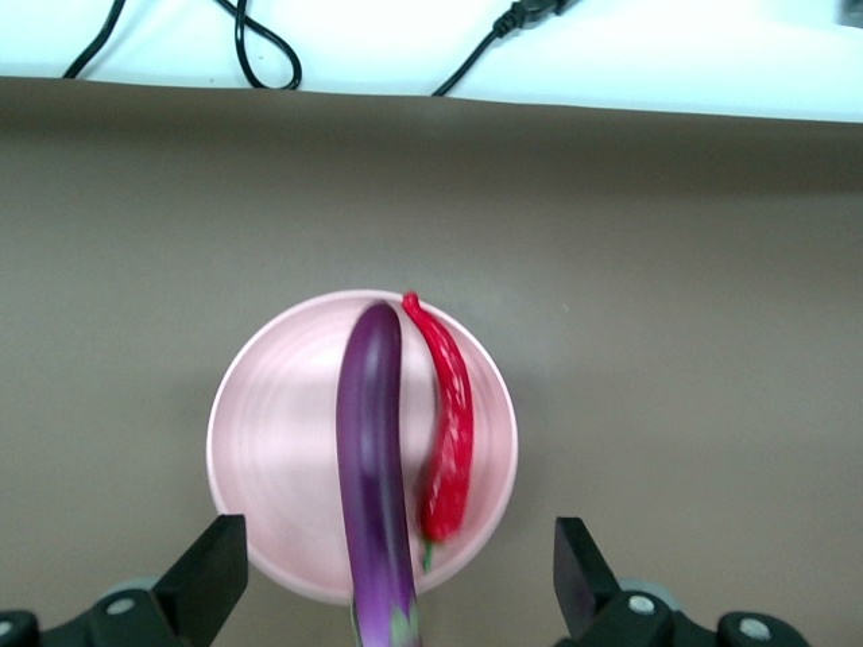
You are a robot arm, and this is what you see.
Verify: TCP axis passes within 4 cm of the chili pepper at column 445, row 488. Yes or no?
no
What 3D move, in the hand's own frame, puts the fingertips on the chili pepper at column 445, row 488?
right 1.6 cm / down 5.3 cm / forward 16.3 cm
